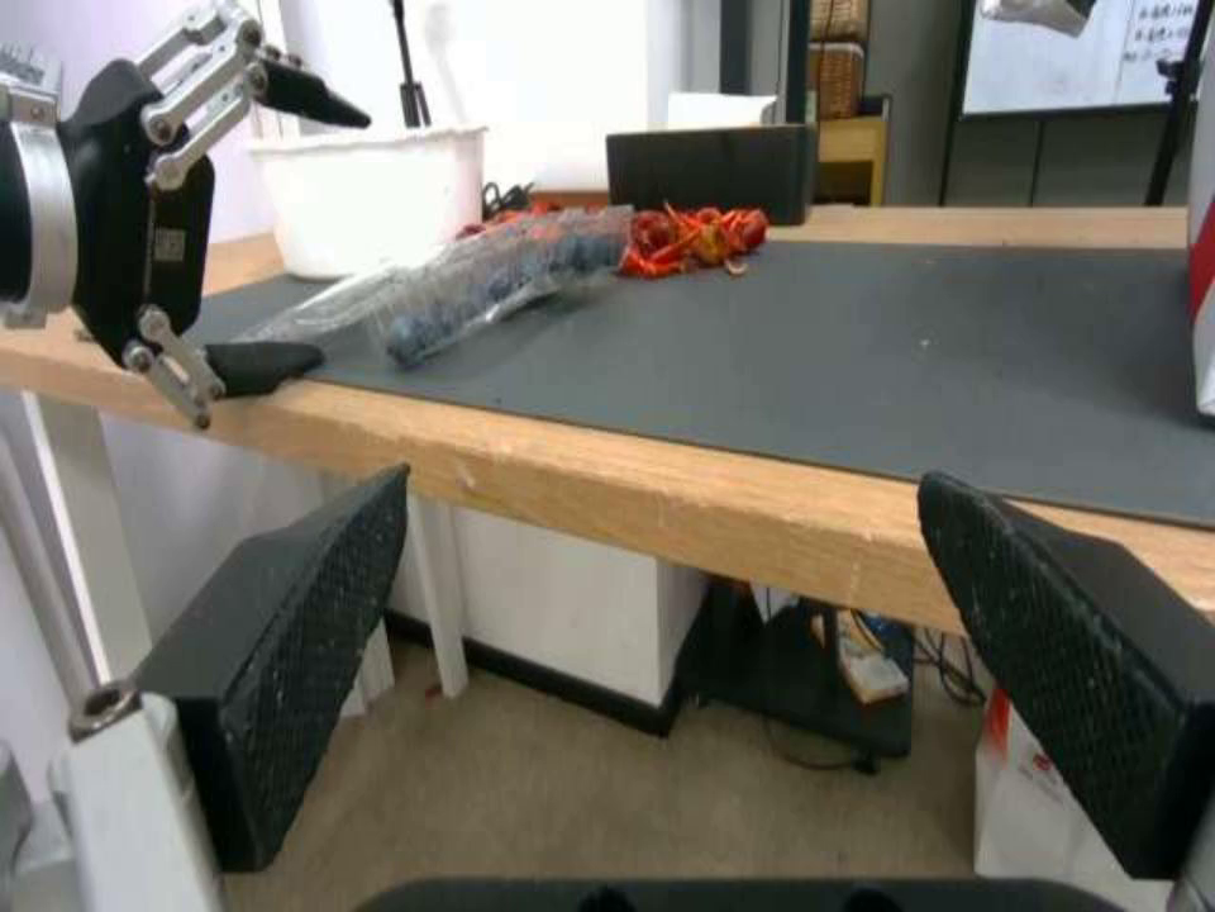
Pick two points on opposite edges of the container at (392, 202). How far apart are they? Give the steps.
Actual span ≈ 18.0 cm
Edge pixels: (273, 209), (479, 197)
Span in pixels = √((479 − 273)² + (209 − 197)²) = 206 px
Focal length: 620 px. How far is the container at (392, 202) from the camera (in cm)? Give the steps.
Distance from the camera = focal length × actual span ÷ span in pixels = 620 × 18.0 ÷ 206 = 54.2 cm
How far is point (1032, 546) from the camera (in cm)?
8.9
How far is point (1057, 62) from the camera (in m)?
1.910
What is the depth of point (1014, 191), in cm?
226.1
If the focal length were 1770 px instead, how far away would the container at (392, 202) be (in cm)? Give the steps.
Distance from the camera = focal length × actual span ÷ span in pixels = 1770 × 18.0 ÷ 206 = 154.7 cm
